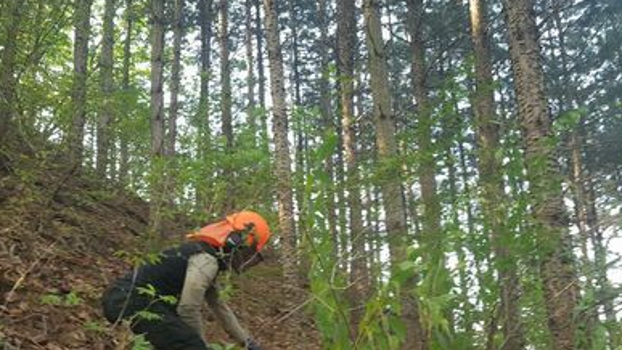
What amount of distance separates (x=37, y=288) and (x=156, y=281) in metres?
2.05

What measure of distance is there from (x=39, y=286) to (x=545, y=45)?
50.9ft

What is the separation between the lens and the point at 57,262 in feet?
20.0

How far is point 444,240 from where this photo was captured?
2.42 meters

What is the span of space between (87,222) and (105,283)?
6.81 ft

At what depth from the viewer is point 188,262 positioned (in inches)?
142

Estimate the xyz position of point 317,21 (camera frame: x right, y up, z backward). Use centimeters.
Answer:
(27, 588, -2377)

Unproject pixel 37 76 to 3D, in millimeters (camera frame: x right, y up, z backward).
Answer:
(-2758, 991, -6303)

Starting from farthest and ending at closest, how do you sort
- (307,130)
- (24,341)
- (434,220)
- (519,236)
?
(307,130) → (24,341) → (434,220) → (519,236)

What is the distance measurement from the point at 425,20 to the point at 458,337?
1236 centimetres

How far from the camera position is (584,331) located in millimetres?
3200

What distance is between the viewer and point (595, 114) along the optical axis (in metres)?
15.4

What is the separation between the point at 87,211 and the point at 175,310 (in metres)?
5.53

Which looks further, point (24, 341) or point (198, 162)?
point (198, 162)

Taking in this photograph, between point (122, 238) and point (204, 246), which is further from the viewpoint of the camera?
point (122, 238)

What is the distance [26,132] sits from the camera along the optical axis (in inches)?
245

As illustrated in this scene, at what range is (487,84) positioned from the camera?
11.7 ft

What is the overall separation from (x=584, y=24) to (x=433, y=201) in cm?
1659

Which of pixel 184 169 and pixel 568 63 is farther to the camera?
pixel 568 63

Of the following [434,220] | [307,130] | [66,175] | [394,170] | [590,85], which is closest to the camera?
[434,220]

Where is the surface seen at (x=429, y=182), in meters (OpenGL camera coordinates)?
(1.43, -0.09, -7.29)

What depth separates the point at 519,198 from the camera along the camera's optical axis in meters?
2.45

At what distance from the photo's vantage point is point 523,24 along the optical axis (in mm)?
5402
